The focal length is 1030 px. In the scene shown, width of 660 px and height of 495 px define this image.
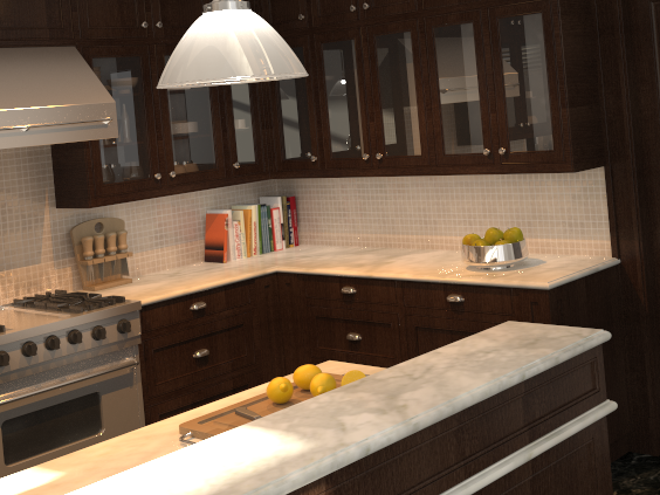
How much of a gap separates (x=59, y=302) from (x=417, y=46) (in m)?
2.09

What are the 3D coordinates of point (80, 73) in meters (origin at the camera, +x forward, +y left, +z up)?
(4.86, 1.17, 0.82)

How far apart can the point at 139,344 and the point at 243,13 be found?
3.11m

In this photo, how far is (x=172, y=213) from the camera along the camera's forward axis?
5.82m

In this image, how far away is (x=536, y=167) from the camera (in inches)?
185

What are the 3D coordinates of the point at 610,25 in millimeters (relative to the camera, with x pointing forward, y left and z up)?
(4612, -1290, 1015)

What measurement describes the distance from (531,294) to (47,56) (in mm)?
2470

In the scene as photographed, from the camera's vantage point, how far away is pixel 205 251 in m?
5.95

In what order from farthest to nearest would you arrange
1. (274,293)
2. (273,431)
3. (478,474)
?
(274,293) > (478,474) > (273,431)

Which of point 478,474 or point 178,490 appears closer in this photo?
point 178,490

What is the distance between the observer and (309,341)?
18.0ft

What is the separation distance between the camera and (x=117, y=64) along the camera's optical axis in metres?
5.17

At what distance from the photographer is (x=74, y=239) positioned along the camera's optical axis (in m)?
5.32

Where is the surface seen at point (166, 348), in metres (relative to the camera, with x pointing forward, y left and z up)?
(5.10, 0.77, -0.47)

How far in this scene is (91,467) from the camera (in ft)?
8.76

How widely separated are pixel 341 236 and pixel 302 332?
0.77m

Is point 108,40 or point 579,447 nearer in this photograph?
point 579,447

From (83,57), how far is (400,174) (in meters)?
1.67

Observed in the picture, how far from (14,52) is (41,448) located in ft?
5.75

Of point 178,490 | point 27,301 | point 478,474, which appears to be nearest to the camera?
point 178,490

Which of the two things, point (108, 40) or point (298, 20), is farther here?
point (298, 20)

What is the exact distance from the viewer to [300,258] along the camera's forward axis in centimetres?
577

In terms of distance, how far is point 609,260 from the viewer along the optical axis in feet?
15.6
